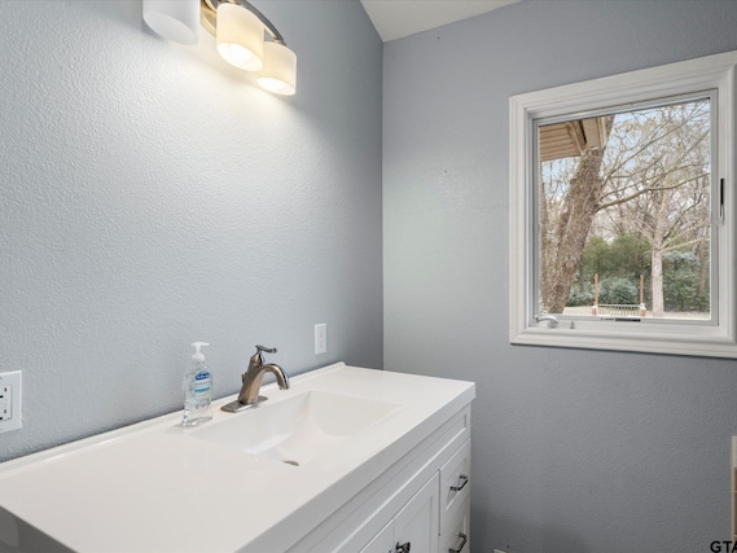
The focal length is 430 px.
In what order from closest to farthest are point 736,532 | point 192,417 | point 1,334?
point 1,334 < point 192,417 < point 736,532

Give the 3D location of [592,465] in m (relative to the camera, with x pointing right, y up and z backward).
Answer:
(0.86, -0.73, -1.66)

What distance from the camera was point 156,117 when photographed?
3.52ft

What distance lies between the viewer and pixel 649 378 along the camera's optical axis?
61.9 inches

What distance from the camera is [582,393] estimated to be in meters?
1.67

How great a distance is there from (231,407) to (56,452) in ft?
1.31

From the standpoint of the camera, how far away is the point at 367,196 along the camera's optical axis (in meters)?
1.97

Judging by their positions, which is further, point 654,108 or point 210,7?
point 654,108

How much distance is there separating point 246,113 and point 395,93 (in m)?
0.97

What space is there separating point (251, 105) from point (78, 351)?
2.83ft

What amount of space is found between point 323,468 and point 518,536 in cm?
141

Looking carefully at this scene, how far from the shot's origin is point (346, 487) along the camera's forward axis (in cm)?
78

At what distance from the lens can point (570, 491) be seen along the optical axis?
1.70 m

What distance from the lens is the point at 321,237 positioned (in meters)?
1.66

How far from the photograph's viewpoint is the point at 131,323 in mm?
1023

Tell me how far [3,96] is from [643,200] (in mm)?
1977

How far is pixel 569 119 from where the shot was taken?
180 centimetres

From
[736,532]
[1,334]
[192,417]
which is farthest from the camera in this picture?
[736,532]

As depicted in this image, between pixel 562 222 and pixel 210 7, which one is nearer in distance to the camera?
pixel 210 7

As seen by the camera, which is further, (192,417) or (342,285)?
(342,285)

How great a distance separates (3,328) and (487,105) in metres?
1.79

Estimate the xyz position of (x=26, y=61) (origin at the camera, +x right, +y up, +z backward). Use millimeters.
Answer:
(-683, 429, -840)

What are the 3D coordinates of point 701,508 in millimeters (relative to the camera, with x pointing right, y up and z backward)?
(1147, -800, -1500)
